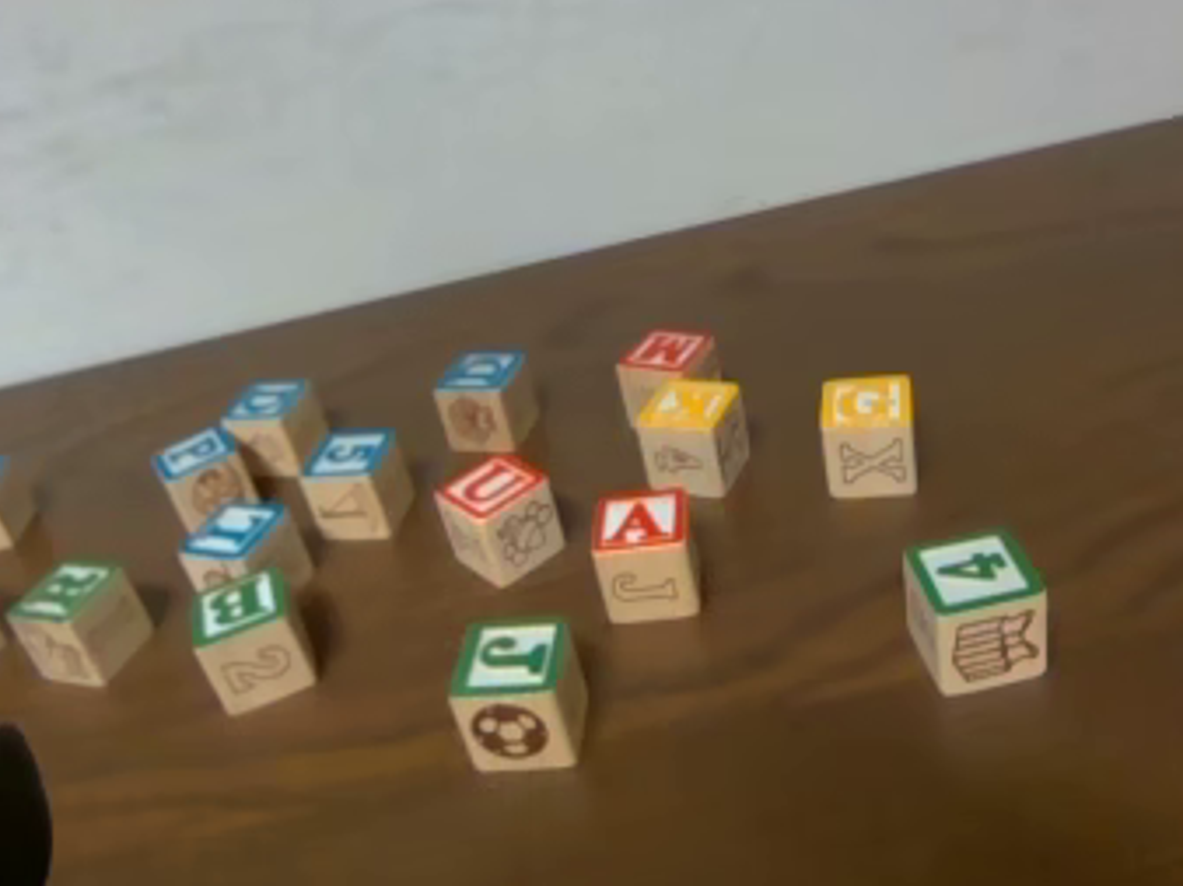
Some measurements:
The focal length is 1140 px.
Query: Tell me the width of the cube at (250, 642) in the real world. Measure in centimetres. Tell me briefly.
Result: Roughly 3 cm.
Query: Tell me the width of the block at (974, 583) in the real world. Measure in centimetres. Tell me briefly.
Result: Approximately 4 cm.
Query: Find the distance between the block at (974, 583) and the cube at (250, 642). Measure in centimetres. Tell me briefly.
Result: 22 cm or so.
